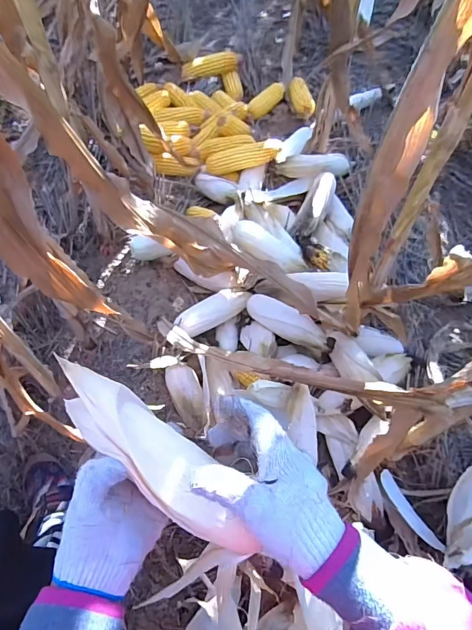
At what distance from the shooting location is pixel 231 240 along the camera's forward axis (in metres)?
0.973

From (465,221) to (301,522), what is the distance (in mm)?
1079

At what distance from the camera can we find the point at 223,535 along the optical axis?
31.6cm

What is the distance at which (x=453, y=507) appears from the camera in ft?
2.164

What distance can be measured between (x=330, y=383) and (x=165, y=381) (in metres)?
0.357

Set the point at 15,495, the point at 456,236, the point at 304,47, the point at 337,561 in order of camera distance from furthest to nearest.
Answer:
the point at 304,47, the point at 456,236, the point at 15,495, the point at 337,561

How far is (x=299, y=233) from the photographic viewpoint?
99.5 centimetres

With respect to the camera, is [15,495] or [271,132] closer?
[15,495]

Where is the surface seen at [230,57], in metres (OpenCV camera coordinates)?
(-0.029, -0.809, 1.410)

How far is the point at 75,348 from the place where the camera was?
0.903 m

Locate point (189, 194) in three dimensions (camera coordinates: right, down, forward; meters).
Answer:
(-0.134, -0.322, 1.157)

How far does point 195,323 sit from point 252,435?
21.93 inches

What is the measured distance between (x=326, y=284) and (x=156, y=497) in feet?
2.114

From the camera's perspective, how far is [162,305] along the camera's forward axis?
943 mm

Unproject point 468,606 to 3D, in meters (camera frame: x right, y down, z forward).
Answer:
(0.160, 0.202, 0.267)

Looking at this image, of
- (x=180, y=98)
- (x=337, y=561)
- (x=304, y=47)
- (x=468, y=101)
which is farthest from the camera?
(x=304, y=47)

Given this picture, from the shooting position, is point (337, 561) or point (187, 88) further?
point (187, 88)

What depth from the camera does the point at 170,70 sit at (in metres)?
1.394

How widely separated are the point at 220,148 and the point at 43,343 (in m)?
0.710

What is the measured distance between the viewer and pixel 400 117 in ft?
1.563

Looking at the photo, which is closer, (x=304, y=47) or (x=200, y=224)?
(x=200, y=224)

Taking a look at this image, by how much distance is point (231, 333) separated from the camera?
903mm

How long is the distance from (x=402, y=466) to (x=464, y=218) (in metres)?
0.692
